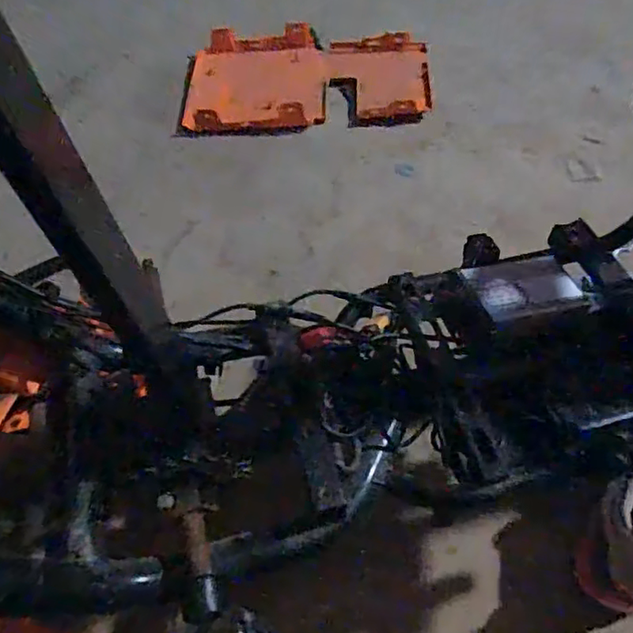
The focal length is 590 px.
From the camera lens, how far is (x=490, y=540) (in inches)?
24.27

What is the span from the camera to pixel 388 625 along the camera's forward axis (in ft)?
1.918

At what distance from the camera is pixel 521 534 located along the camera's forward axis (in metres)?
0.613

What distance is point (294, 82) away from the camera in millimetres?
1009

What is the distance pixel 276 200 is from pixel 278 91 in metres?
0.222

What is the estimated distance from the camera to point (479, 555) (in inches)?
24.10

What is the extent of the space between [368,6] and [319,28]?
0.110 metres

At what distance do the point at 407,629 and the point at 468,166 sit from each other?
2.229ft

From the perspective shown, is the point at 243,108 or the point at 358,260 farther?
the point at 243,108

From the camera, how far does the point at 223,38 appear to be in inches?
41.55

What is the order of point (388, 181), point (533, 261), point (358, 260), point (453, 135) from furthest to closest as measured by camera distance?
1. point (453, 135)
2. point (388, 181)
3. point (358, 260)
4. point (533, 261)

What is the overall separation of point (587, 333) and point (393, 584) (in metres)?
0.315

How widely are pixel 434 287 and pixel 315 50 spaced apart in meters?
0.707

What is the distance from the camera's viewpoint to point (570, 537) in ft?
1.971

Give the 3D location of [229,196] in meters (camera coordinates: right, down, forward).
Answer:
(-0.135, -0.185, 0.907)

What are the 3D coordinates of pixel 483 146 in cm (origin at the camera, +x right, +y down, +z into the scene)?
(28.0, -28.5, 98.7)

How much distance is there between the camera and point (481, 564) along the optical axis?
60.9 cm

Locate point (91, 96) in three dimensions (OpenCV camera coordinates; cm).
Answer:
(-39.0, -38.1, 102.0)

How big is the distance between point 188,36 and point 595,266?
3.216ft

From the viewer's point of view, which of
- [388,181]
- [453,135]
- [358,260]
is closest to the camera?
[358,260]

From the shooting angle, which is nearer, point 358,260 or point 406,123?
point 358,260

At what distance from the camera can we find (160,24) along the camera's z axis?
119.2cm

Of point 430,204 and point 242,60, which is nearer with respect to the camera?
point 430,204
